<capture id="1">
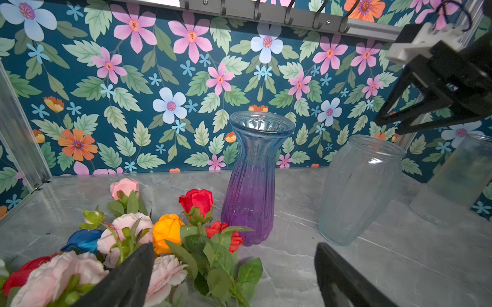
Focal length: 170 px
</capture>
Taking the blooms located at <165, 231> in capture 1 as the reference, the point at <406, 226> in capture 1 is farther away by 12 cm.
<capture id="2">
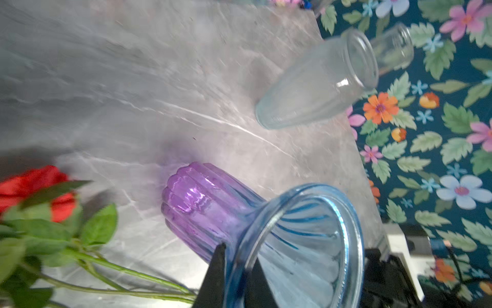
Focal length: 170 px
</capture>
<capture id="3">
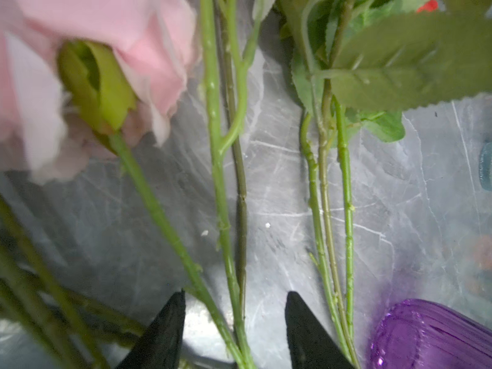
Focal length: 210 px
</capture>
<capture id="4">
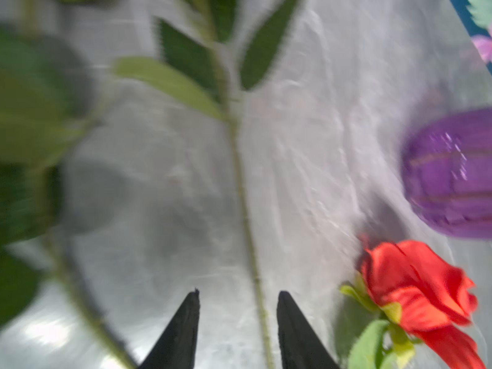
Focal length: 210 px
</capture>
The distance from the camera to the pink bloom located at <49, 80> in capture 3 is 4 cm.
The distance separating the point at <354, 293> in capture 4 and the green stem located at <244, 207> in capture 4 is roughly 11 cm.
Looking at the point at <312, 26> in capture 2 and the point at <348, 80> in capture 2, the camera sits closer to the point at <348, 80> in capture 2.
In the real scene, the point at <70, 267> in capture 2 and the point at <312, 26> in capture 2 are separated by 74 cm, point to point.
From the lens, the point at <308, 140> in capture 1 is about 60 cm away.
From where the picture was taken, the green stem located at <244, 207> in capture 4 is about 14 cm away.
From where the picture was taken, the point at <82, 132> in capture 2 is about 23 cm away.
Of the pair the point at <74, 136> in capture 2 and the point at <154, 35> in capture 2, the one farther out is the point at <154, 35> in capture 2.
